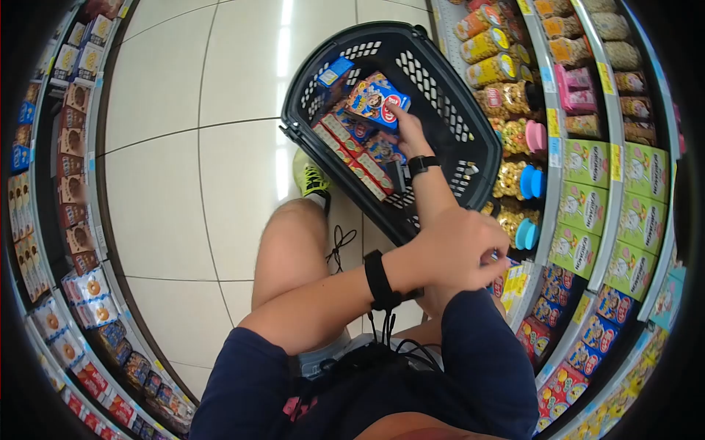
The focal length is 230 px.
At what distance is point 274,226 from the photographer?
330 millimetres

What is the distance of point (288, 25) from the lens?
115.80 inches

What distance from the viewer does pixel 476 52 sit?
0.576 m

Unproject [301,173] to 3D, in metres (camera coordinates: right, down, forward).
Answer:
(-0.153, -0.118, 0.716)

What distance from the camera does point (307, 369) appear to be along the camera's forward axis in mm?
322

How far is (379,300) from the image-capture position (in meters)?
0.226

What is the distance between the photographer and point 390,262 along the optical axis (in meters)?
0.237

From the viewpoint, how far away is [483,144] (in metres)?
0.479

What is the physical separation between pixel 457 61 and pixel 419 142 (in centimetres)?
58.5

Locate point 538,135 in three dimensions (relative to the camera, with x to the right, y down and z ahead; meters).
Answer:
(0.519, -0.204, 0.425)

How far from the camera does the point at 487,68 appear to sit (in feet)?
1.788

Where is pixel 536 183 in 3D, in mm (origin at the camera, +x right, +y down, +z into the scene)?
(520, -74, 458)

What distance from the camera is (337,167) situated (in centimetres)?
39.2

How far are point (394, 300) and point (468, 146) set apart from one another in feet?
1.610

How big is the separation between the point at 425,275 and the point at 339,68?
430mm

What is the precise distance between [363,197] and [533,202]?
2.216 ft
